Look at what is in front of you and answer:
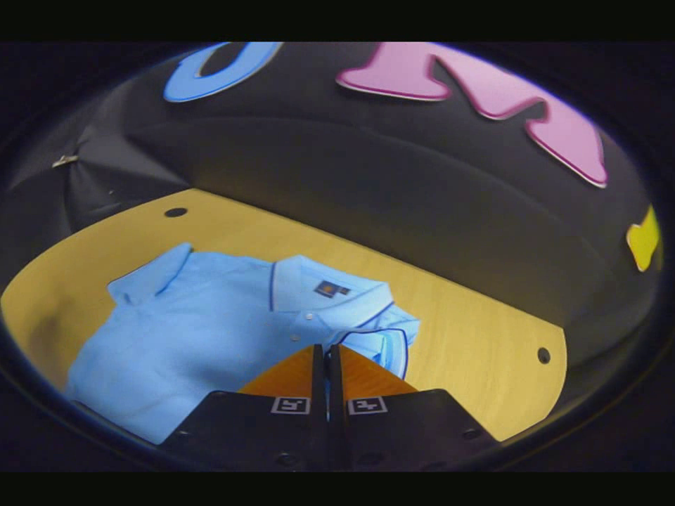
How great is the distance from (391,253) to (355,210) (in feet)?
0.356

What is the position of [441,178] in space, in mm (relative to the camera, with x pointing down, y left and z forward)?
(-118, -144, 281)

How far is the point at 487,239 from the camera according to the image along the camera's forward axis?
12.23 inches

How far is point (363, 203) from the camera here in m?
0.375

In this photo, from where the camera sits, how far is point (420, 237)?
0.371m

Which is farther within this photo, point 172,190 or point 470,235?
point 172,190

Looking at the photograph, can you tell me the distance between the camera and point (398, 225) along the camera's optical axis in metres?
0.375

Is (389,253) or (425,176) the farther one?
(389,253)

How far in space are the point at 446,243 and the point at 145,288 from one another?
1.447 ft

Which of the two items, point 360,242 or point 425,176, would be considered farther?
point 360,242

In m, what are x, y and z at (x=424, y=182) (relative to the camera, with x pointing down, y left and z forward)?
(-0.115, -0.123, 0.298)

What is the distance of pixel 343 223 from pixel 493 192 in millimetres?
264

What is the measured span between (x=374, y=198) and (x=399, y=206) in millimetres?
43

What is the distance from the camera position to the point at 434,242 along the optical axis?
0.364m

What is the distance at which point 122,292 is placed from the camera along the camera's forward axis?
183 mm

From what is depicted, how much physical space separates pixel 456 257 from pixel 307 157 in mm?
309

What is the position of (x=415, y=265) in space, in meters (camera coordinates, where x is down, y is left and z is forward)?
(0.022, -0.143, 0.404)

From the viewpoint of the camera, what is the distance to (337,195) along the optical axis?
385 millimetres

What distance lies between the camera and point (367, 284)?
285 millimetres

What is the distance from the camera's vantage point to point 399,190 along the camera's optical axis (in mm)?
328

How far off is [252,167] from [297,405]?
0.456 meters
